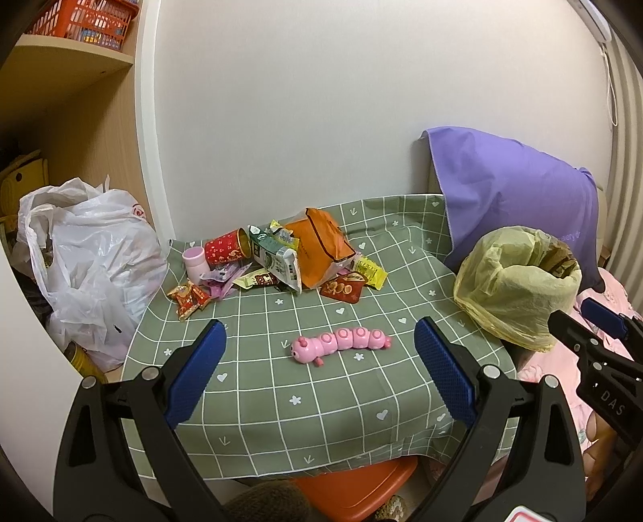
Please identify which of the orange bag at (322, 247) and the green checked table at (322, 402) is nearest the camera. The green checked table
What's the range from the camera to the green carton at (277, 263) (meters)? ~0.425 m
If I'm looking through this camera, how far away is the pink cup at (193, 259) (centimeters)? ~44.2 cm
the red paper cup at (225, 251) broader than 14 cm No
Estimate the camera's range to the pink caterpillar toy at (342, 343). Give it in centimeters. ~32.4 cm
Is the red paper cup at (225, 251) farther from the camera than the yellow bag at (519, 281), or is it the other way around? The red paper cup
